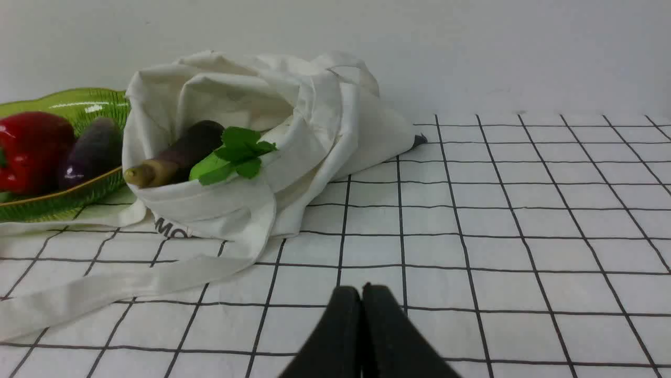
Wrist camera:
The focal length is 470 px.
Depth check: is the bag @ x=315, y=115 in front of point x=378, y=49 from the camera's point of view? yes
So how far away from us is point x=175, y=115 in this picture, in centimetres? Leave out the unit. 44.7
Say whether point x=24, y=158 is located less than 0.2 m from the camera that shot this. no
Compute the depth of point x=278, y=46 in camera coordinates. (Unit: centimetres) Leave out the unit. 54.2
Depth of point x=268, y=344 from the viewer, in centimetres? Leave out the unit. 30.5
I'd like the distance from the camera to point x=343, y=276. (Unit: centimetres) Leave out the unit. 35.4
